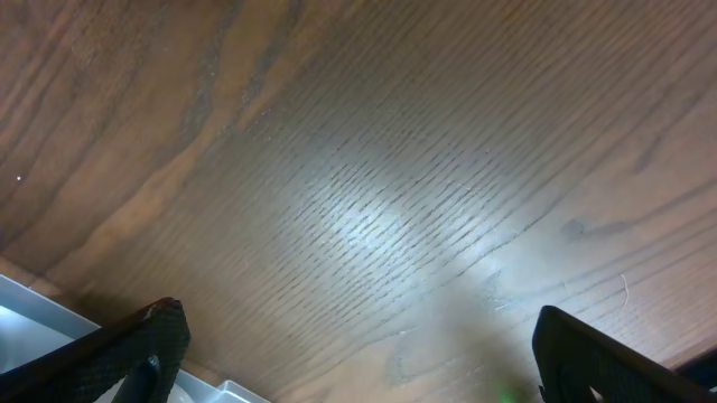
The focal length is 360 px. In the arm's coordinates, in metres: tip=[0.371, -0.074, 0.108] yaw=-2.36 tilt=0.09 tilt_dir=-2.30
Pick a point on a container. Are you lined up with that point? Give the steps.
Container: at (33, 314)
Going straight down, the gripper lands at: (337, 175)
Gap right in the image ≈ -0.196 m
Gap up in the image ≈ -0.090 m
Image right, in the arm's axes = (cos(yaw), sin(yaw)) = (cos(-2.36), sin(-2.36)) = (-0.710, -0.704)
Image up, in the arm's axes = (-sin(yaw), cos(yaw)) = (0.704, -0.710)
Move = gap right × image right + gap up × image up = -0.196 × (-0.710, -0.704) + (-0.090) × (0.704, -0.710) = (0.076, 0.202) m
Goal = tip + move = (0.371, -0.074) + (0.076, 0.202) = (0.447, 0.128) m
Length of the move = √(0.076² + 0.202²) = 0.216 m
Lined up (within 0.02 m)? 0.216 ≥ 0.02, so no
